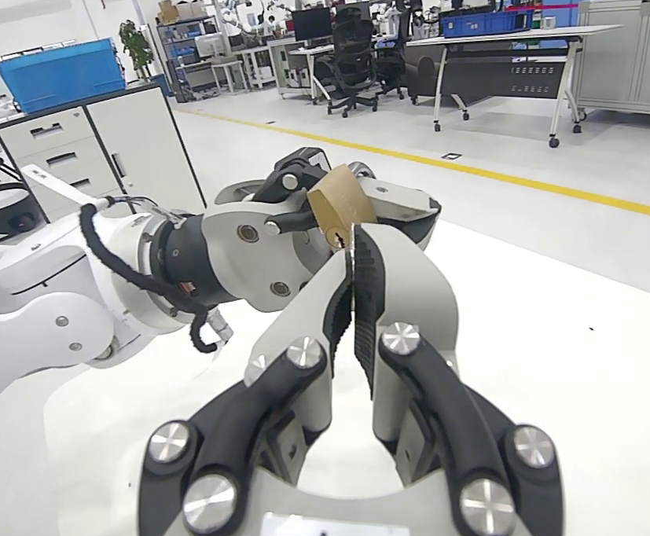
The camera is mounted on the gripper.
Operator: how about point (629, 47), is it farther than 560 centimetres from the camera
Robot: no
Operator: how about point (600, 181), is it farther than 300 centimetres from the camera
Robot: no
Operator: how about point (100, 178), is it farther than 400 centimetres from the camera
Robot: no
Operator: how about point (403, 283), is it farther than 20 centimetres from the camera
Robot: no
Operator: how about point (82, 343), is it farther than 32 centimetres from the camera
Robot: no
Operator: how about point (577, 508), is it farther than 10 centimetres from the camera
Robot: yes
